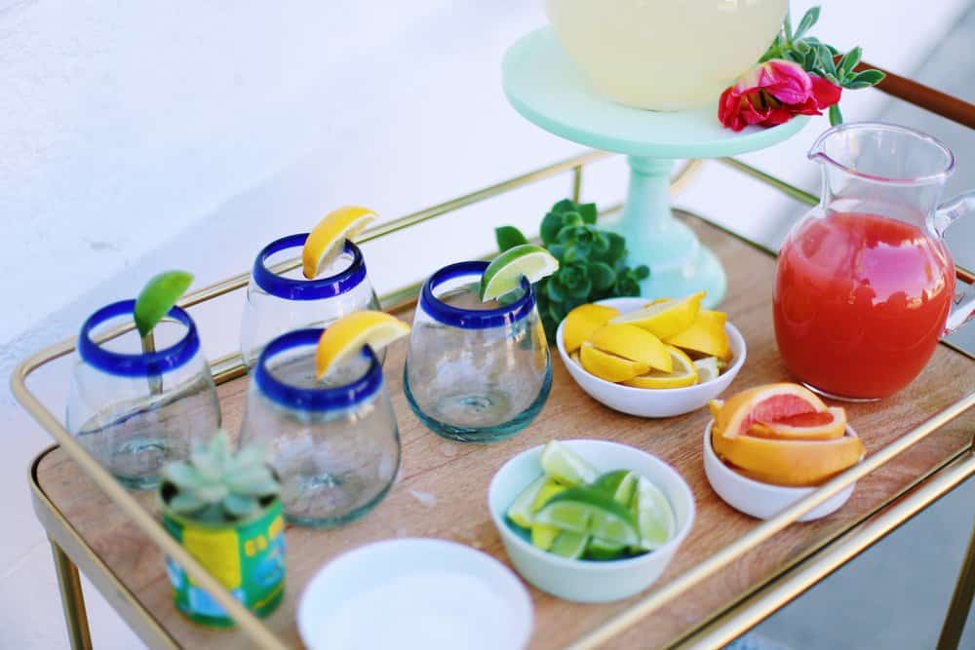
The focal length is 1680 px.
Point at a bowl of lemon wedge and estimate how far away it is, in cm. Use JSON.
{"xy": [651, 354], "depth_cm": 117.1}
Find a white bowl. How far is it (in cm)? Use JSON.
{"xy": [583, 569], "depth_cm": 99.6}
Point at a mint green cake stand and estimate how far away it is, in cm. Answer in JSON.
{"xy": [645, 156], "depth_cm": 121.6}
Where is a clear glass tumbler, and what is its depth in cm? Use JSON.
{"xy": [322, 430], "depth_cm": 102.3}
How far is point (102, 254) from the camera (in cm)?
133.3
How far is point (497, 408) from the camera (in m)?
1.159
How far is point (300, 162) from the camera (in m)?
1.469
